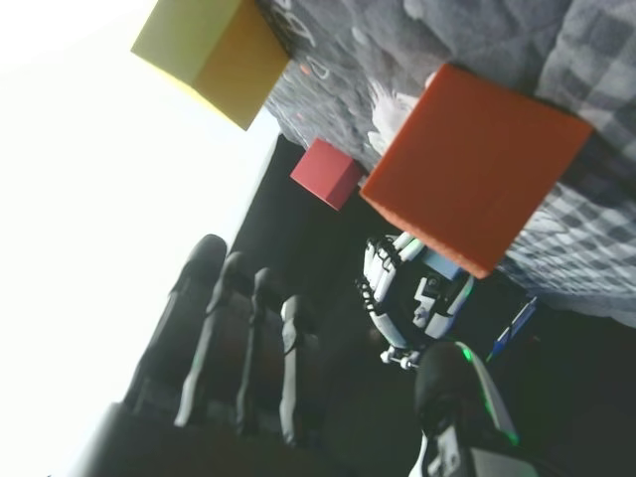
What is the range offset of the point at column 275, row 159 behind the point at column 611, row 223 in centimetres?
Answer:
57.5 centimetres
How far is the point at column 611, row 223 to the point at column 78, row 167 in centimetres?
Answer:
64.9 centimetres
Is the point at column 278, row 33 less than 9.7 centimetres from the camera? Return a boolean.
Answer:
false
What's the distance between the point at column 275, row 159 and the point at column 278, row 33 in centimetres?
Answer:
55.3 centimetres
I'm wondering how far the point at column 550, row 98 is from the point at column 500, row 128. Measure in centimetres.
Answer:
1.5 centimetres
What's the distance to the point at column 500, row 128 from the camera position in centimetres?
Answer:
10.2 centimetres
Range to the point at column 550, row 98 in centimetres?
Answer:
9.5 centimetres
